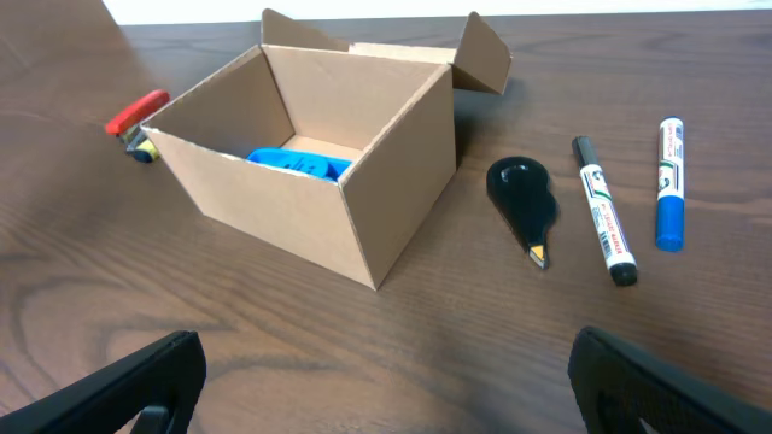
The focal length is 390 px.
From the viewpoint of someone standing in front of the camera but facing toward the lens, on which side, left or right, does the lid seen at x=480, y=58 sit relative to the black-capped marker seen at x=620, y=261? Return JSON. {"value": "right"}
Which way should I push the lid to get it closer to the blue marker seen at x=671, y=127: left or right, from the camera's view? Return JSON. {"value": "right"}
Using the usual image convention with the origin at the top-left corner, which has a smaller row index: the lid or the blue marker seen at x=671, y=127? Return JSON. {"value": "the lid"}
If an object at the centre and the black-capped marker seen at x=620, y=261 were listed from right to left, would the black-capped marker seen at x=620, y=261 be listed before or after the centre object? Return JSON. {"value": "before"}
